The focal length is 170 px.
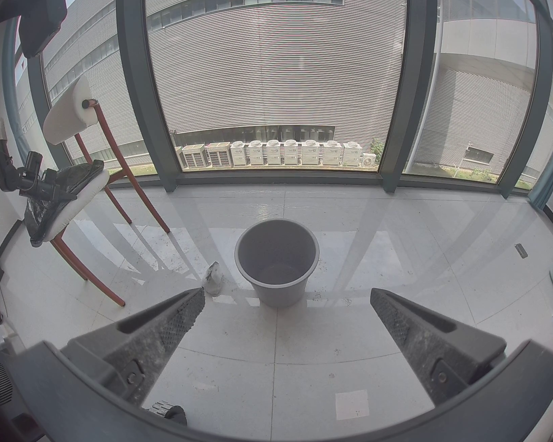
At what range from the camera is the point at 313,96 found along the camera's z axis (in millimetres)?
742

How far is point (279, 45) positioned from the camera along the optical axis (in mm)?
582

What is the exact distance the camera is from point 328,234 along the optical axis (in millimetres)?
779

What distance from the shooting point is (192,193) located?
1.073m

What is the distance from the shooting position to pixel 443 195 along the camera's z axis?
35.11 inches

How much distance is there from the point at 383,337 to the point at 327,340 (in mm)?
192

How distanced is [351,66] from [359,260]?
0.911 metres

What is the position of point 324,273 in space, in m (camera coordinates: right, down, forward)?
(0.183, 0.205, 0.651)

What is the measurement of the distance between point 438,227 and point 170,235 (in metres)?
1.424

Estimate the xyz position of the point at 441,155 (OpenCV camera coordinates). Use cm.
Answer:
(110.0, -42.2, 82.3)

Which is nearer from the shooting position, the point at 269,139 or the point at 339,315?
the point at 339,315

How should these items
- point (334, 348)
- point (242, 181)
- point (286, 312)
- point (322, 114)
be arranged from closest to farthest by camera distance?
point (334, 348)
point (286, 312)
point (322, 114)
point (242, 181)

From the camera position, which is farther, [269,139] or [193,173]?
[193,173]

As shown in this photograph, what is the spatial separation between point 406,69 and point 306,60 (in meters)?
0.486

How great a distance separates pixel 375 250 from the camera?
690mm

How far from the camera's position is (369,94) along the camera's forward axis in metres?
0.686

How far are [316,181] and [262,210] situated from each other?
0.376 m

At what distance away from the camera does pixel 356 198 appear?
3.049 ft

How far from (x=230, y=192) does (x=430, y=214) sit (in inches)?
47.16

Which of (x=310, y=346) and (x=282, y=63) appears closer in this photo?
(x=310, y=346)

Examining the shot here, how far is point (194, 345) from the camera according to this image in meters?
0.497

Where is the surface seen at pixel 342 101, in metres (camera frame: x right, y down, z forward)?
(0.332, -0.610, 0.739)

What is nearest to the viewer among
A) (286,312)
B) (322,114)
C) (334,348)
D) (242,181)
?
(334,348)
